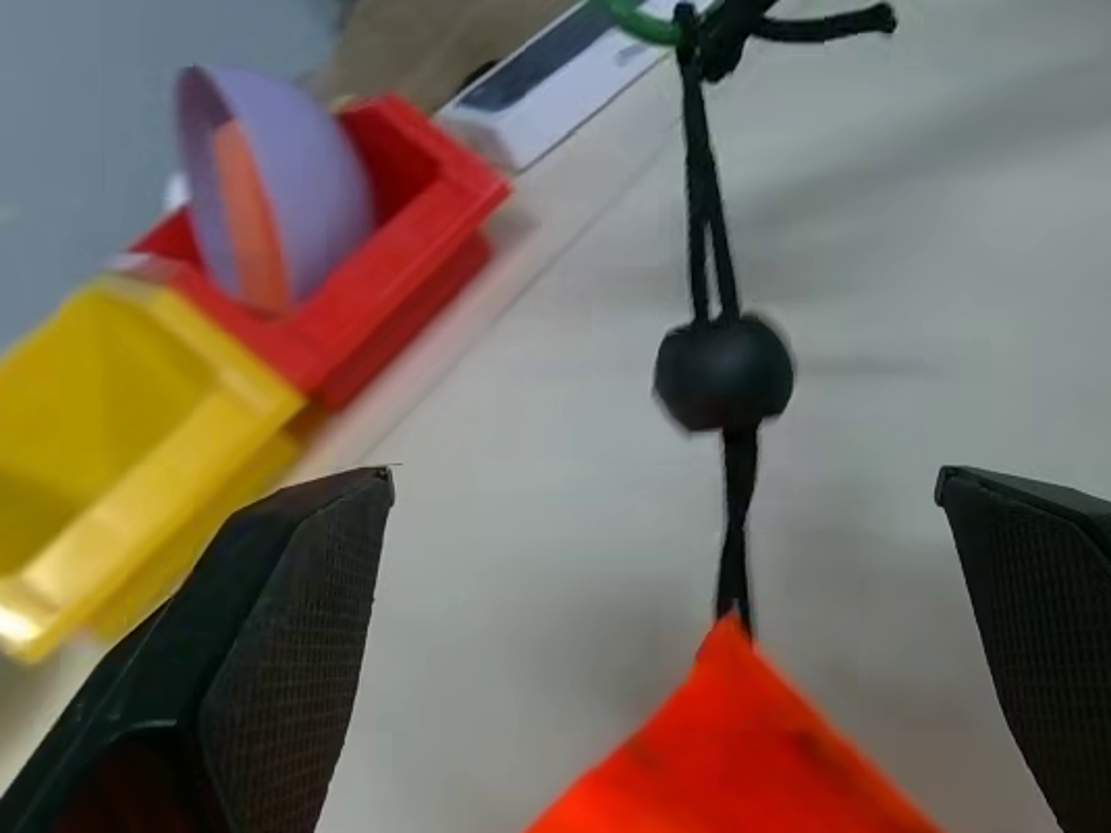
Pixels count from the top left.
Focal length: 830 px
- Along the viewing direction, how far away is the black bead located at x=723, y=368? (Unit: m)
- 0.107 metres
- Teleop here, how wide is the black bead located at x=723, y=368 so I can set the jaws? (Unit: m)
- 0.019 metres
